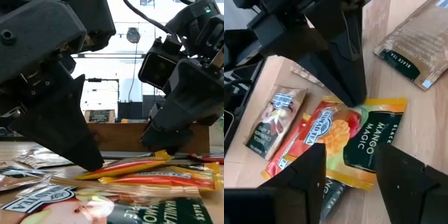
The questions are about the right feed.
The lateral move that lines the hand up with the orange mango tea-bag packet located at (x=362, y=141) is 0.3 inches to the right.
